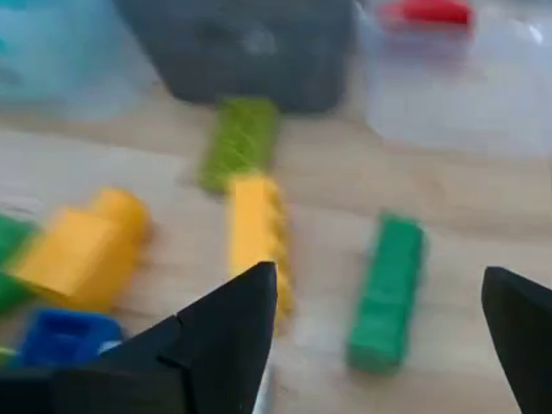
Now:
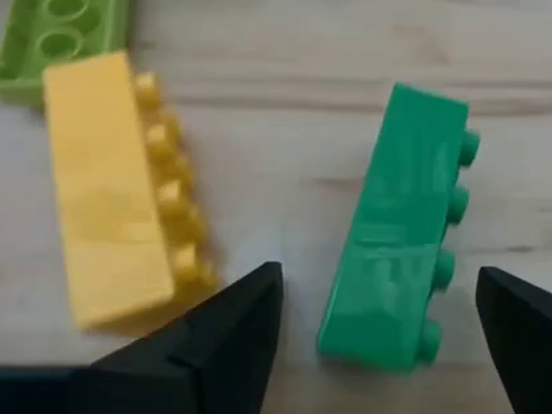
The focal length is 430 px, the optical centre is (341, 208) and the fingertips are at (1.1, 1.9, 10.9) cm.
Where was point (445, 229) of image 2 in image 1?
[410, 291]
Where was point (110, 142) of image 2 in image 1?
[255, 217]
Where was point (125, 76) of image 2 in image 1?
[261, 189]
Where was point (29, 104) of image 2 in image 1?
[206, 188]
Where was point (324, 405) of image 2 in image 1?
[348, 401]
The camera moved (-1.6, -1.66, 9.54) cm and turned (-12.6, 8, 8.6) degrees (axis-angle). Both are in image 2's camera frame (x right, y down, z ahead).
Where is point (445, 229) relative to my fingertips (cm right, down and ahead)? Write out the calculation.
Same point in image 1: (410, 291)
Lens distortion: small
Without the rotation = (410, 291) rotated by (12.6, -8, -8.6) degrees = (353, 189)
Shift in x = 353 - 445 = -92 px
Pixels from centre = 353 - 341 = 12 px
Depth = (focal length * move right - pixels from centre * move ahead) / shift = (430 * (-1.6) - 12 * 9.54) / (-92) = (-688 - 114.48) / (-92) = -802.48 / (-92) = 8.7 cm
Right of the camera = (x - centre x) * depth / focal length = (445 - 341) * 8.7 / 430 = 2.1 cm
Down from the camera = (y - centre y) * depth / focal length = (229 - 208) * 8.7 / 430 = 0.4 cm
Offset = (right, down, depth) - fingertips = (2.1, 0.4, 8.7) - (1.1, 1.9, 10.9) = (1.0, -1.5, -2.2) cm
Between the fingers? no
